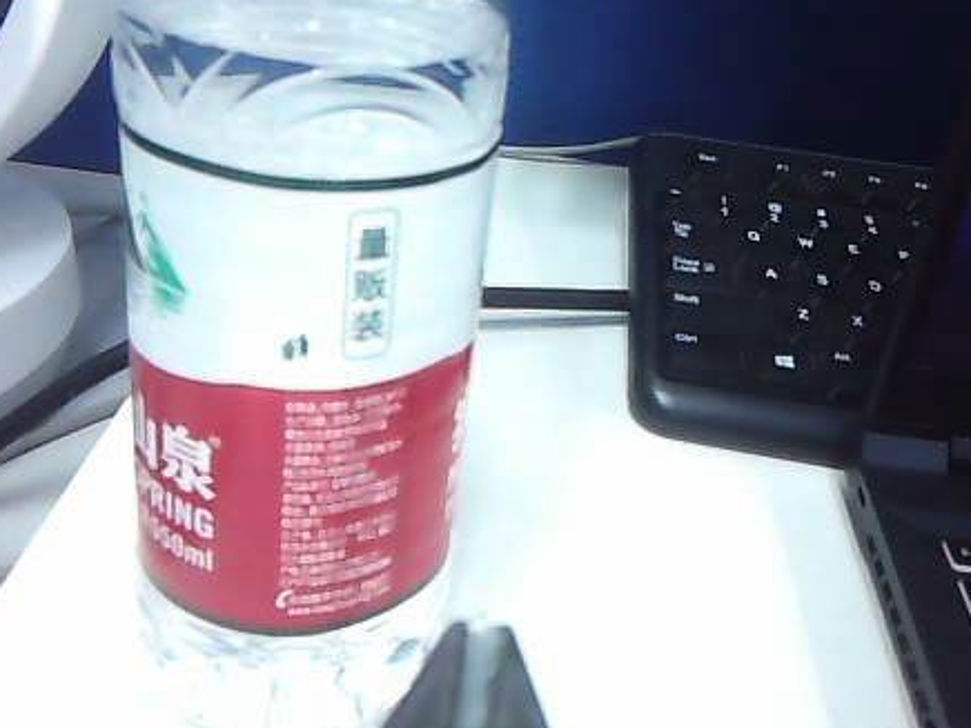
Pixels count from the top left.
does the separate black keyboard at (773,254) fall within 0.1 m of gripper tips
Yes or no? no
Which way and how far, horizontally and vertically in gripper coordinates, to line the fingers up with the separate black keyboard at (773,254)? 0.077 m to the right; 0.105 m down
